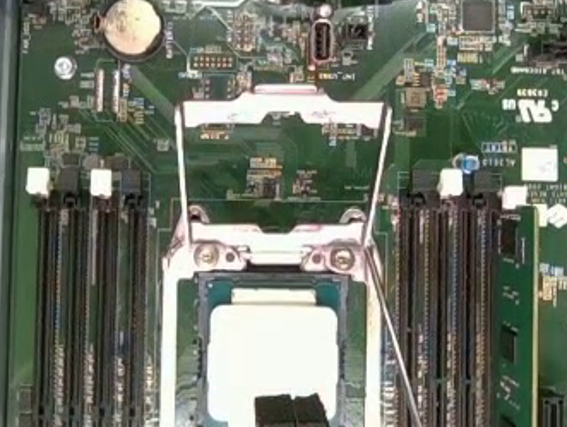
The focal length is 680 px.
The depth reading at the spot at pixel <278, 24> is 0.24 meters.
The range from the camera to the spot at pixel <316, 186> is 0.24 meters.
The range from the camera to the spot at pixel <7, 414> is 0.23 meters.
